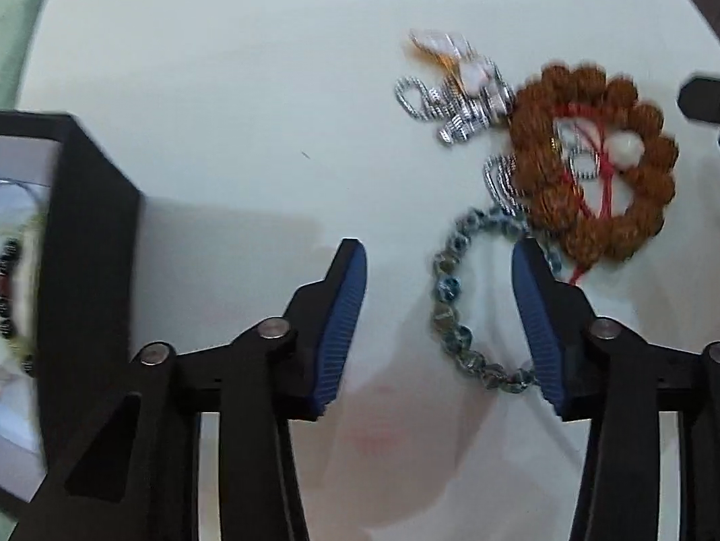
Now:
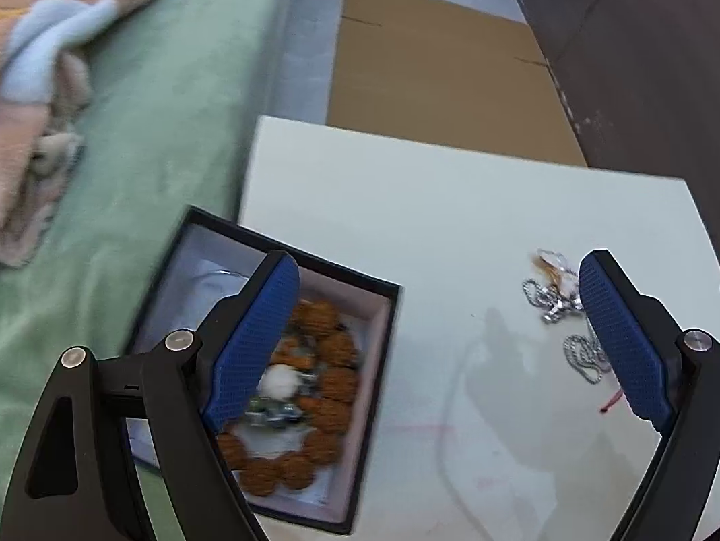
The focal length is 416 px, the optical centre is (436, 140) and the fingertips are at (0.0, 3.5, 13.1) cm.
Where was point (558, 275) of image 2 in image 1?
[453, 64]
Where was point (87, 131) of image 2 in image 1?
out of view
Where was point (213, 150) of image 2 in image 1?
[5, 54]
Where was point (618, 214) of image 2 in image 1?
out of view
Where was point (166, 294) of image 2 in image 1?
out of view
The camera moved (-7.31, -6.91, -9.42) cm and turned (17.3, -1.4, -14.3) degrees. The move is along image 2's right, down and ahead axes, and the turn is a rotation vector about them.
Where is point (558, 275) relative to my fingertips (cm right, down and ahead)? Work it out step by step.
Match in image 1: (453, 64)
Lens distortion: too large to triangulate
Estimated depth ≈ 27.5 cm
Right of the camera ≈ 8.7 cm
Down from the camera ≈ 9.5 cm
Offset = (right, down, depth) - fingertips = (8.7, 9.5, 27.5) - (0.0, 3.5, 13.1) = (8.7, 6.0, 14.4) cm
Between the fingers? no
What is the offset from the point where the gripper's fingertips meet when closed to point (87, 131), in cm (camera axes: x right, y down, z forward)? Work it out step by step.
Match in image 1: out of view, so can't triangulate
Estimated depth ≈ 20.5 cm
Right of the camera ≈ -23.3 cm
Down from the camera ≈ -0.6 cm
Offset = (right, down, depth) - fingertips = (-23.3, -0.6, 20.5) - (0.0, 3.5, 13.1) = (-23.3, -4.1, 7.4) cm
Between the fingers? no
